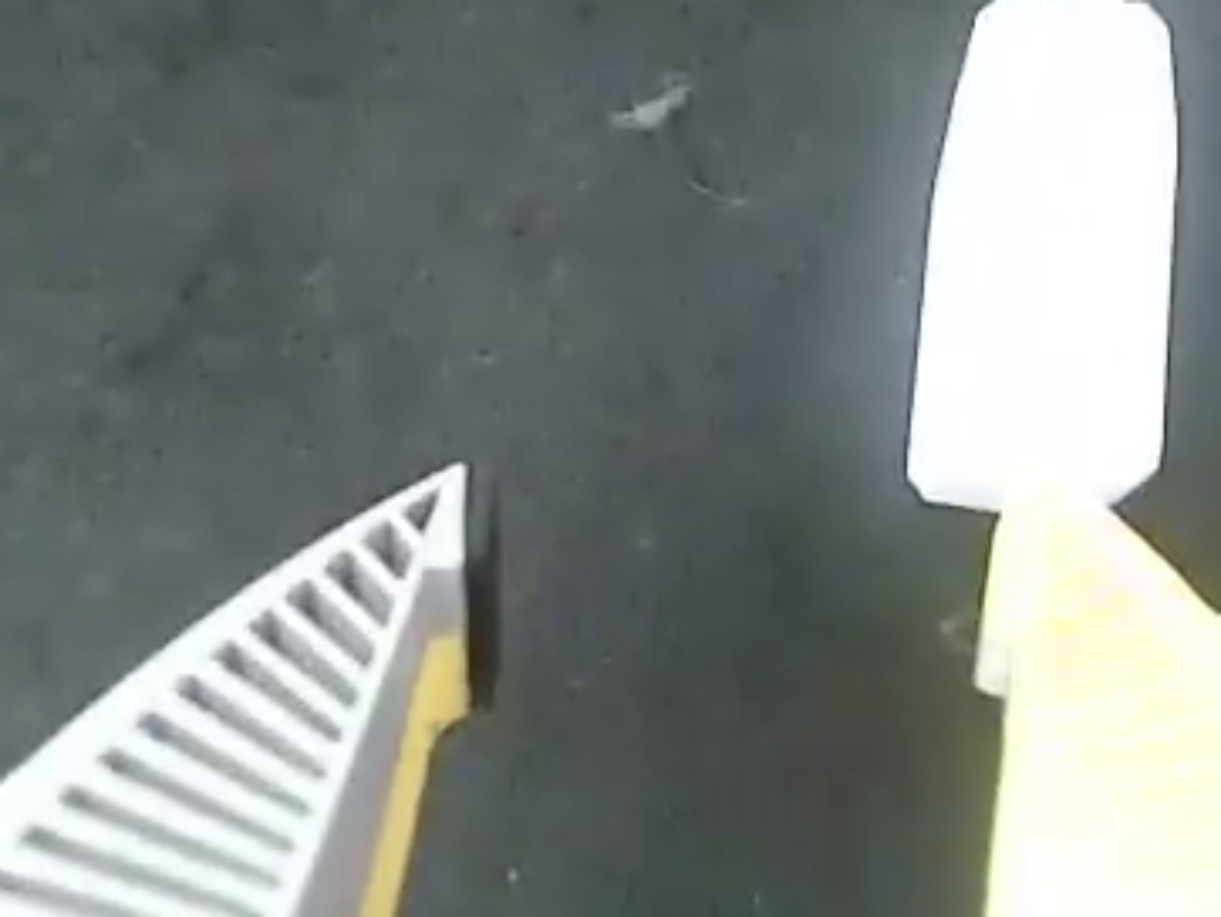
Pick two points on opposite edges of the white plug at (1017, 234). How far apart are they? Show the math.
True size: about 2.2 cm
Endpoints: (929, 229), (1172, 245)
Apparent size = sqrt((1172 - 929)^2 + (245 - 229)^2) = 244 px
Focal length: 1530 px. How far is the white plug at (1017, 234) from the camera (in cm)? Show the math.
Distance = focal length * true size / apparent size = 1530 * 2.2 / 244 = 13.8 cm
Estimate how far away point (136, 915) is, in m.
0.08
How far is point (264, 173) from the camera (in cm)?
17.9
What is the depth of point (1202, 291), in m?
0.17
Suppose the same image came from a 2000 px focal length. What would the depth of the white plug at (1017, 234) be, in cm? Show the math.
Distance = focal length * true size / apparent size = 2000 * 2.2 / 244 = 18.0 cm
